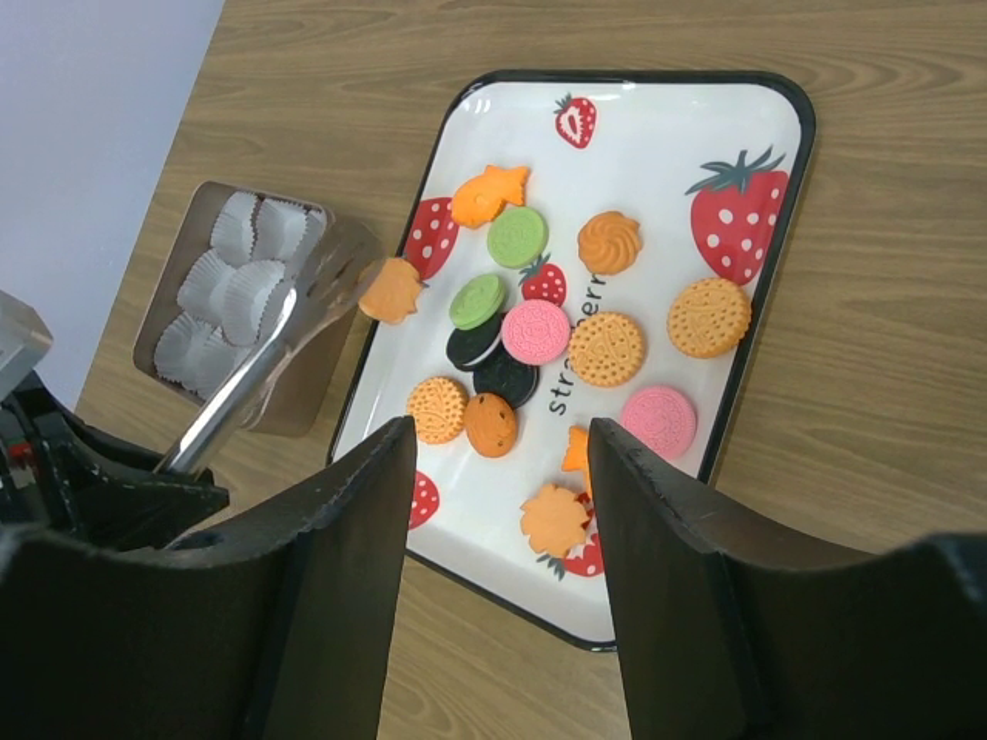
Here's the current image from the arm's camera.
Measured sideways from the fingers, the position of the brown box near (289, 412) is 0.163 m to the left.
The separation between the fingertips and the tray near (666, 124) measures 0.318 m.
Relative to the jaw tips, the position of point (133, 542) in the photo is lower.
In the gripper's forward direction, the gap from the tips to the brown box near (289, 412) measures 0.190 m.
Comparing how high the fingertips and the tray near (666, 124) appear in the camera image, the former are lower.
